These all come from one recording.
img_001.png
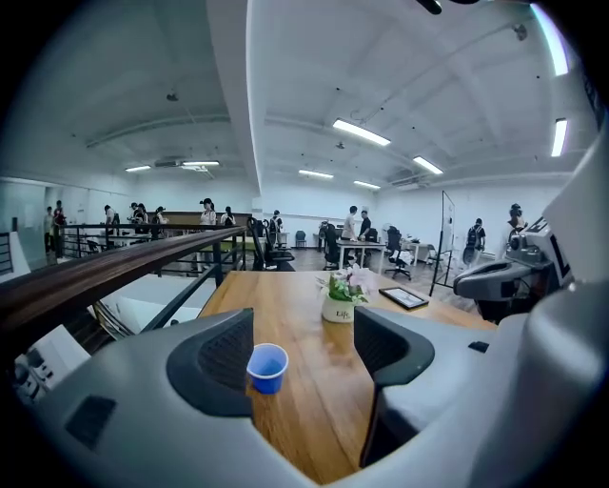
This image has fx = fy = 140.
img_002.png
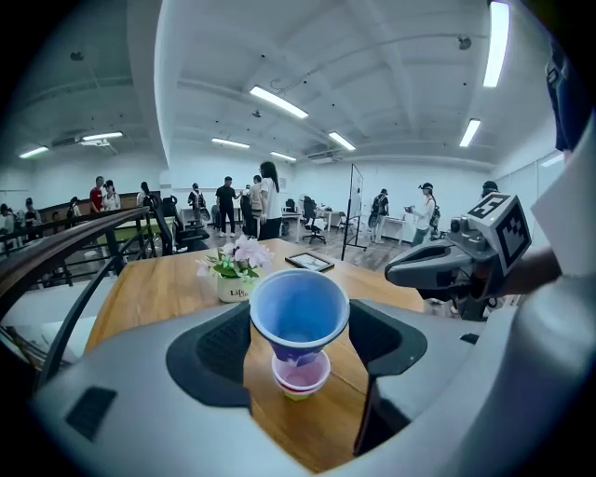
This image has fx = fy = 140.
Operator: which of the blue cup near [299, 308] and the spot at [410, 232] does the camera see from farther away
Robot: I'd go with the spot at [410, 232].
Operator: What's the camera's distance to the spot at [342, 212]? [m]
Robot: Approximately 5.14 m.
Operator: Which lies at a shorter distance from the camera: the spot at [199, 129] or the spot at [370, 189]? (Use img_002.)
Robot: Should be the spot at [199, 129].
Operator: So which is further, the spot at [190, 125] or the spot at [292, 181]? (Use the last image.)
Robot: the spot at [292, 181]
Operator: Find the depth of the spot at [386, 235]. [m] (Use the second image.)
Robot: It's about 4.56 m away.
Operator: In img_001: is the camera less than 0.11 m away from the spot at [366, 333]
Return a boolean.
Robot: True
